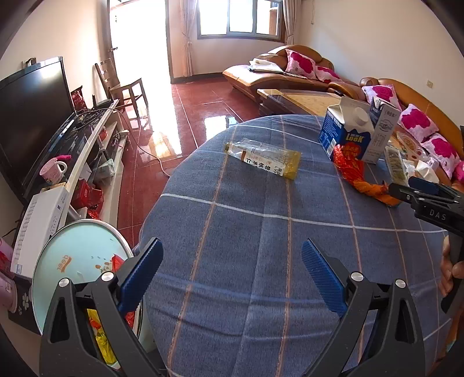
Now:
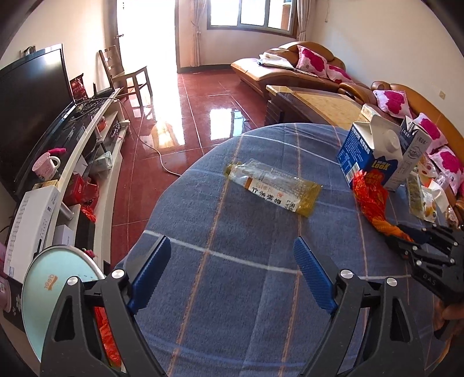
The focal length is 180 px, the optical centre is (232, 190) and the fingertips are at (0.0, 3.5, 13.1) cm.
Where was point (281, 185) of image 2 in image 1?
[269, 155]
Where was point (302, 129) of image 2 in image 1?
[287, 119]
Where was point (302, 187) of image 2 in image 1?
[286, 156]
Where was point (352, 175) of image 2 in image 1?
[331, 149]
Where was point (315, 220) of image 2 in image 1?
[300, 182]
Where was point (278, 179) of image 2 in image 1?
[266, 151]
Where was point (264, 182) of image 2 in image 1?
[256, 154]
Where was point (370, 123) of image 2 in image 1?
[340, 104]
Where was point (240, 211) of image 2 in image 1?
[238, 176]
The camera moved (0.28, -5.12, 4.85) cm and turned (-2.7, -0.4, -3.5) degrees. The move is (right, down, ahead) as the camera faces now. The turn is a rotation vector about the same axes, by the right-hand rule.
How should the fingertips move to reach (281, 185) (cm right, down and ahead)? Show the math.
Match in image 1: (269, 155)
Lens distortion: small
Without the rotation = (269, 155) rotated by (2.7, 0.4, 3.5) degrees = (273, 148)
Shift in y = 148 - 185 = -37 px
Pixels from centre = 148 - 190 = -42 px
Depth = (focal length · move down - pixels from centre · move ahead) / shift = (180 · (-5.12) - (-42) · 4.85) / (-37) = (-921.6 - (-203.7)) / (-37) = -717.9 / (-37) = 19.4 cm
Right of the camera = (x - centre x) · depth / focal length = (281 - 232) · 19.4 / 180 = 5.3 cm
Down from the camera = (y - centre y) · depth / focal length = (185 - 190) · 19.4 / 180 = -0.5 cm
From the fingertips = (right, down, depth) - fingertips = (5.3, -0.5, 19.4) - (0.0, 3.5, 13.1) = (5.3, -4.0, 6.3) cm
Between the fingers? no
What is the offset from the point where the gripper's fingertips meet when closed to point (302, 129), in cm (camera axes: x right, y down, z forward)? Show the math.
Match in image 1: (287, 119)
Lens distortion: too large to triangulate
Depth by eye ≈ 29.6 cm
Right of the camera ≈ 12.9 cm
Down from the camera ≈ -11.1 cm
From the fingertips = (right, down, depth) - fingertips = (12.9, -11.1, 29.6) - (0.0, 3.5, 13.1) = (12.9, -14.6, 16.5) cm
Between the fingers? no
